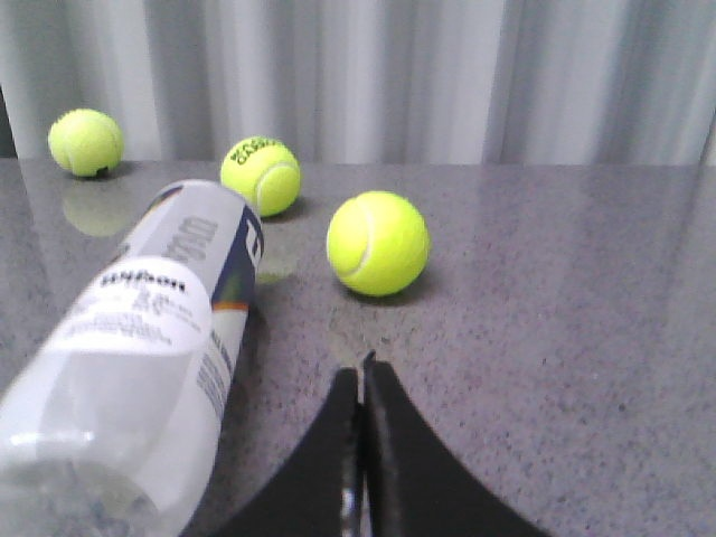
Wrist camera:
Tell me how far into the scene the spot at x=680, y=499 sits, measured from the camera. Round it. 22 cm.
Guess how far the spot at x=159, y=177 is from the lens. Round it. 56 cm.
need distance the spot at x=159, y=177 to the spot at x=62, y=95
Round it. 17 cm.
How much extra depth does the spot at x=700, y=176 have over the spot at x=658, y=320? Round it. 28 cm.
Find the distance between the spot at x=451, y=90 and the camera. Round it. 62 cm.
